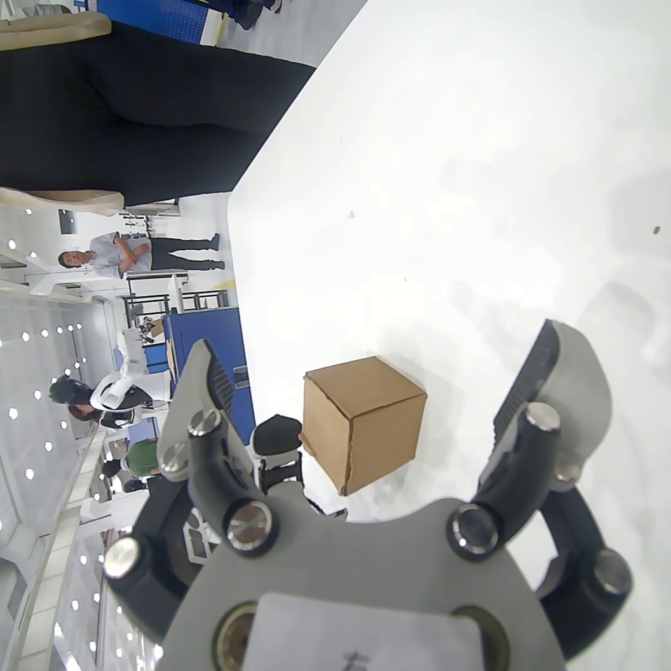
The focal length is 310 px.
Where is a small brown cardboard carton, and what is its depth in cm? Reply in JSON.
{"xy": [362, 408], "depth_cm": 23.4}
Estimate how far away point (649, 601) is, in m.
0.150
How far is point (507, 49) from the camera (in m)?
0.177
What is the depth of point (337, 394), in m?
0.250
